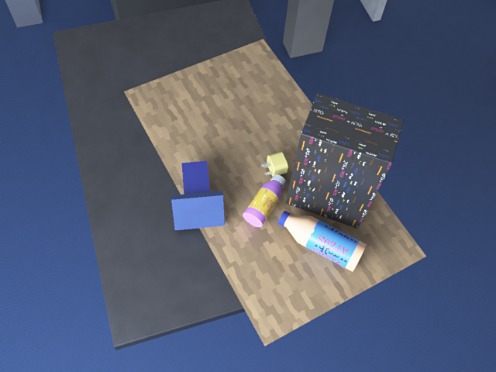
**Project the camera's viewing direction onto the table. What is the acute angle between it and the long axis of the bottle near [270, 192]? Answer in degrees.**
27

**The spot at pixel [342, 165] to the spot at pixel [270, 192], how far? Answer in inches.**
7.6

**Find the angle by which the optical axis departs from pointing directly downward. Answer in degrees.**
30

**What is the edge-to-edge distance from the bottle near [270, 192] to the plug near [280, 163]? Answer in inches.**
0.3

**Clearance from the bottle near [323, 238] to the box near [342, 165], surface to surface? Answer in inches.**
1.0

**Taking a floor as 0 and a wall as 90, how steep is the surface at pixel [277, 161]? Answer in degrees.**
2

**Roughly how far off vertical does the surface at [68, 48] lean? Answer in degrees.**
90

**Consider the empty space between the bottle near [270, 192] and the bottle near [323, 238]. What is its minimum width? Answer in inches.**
0.9

